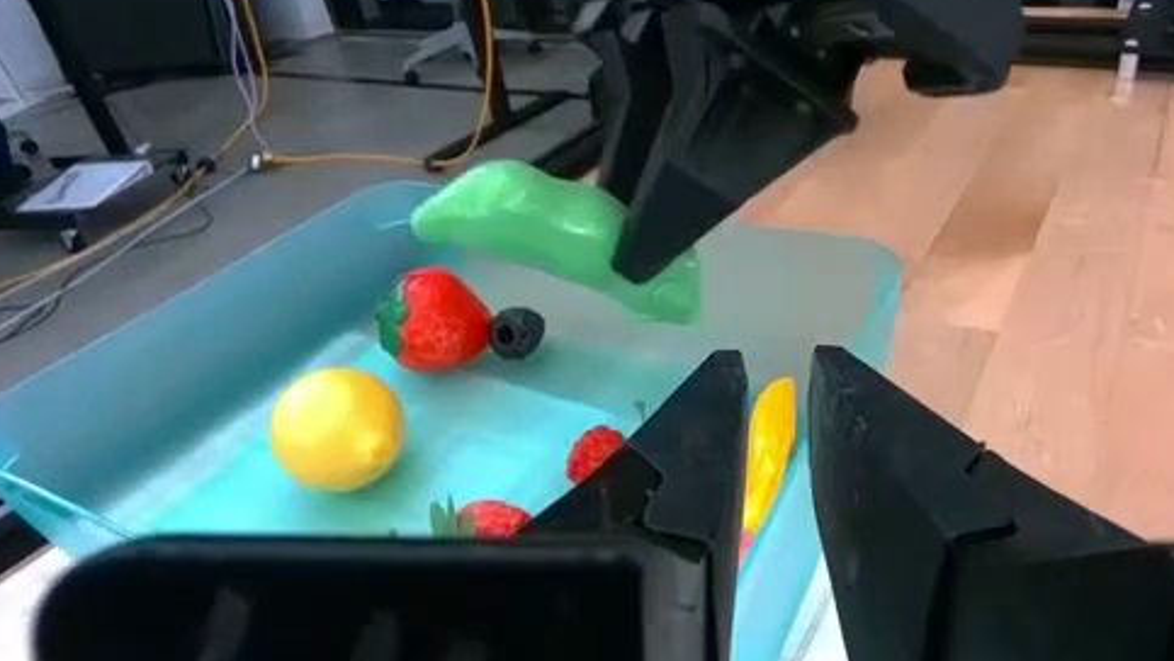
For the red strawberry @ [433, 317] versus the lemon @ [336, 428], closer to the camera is the lemon.
